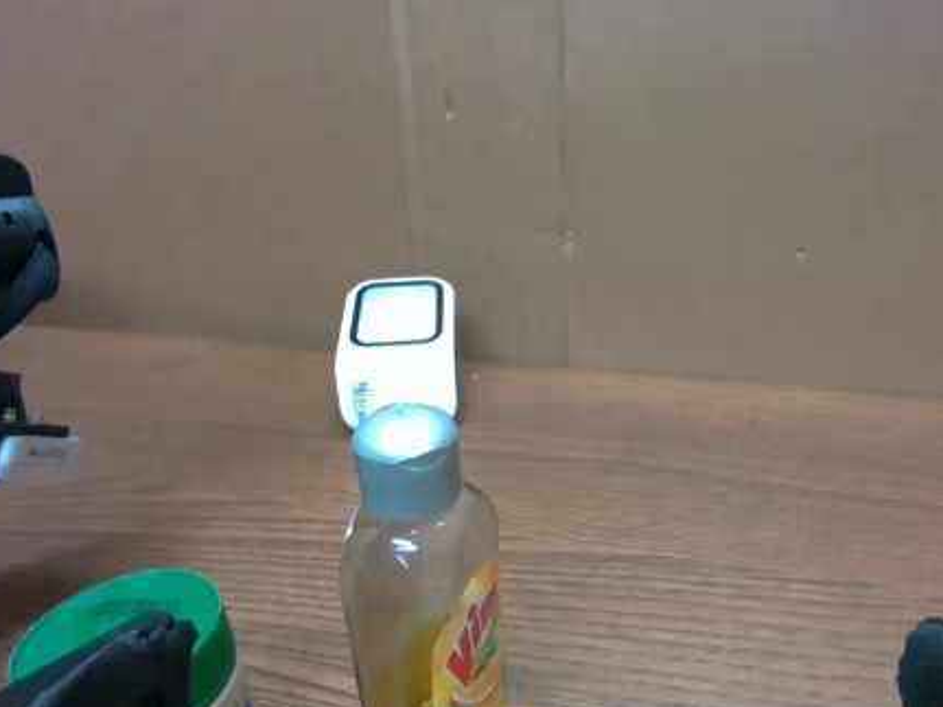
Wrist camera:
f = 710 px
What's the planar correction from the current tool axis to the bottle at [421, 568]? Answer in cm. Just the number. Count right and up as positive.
(-4.3, -6.4)
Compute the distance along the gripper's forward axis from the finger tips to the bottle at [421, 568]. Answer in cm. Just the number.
9.8
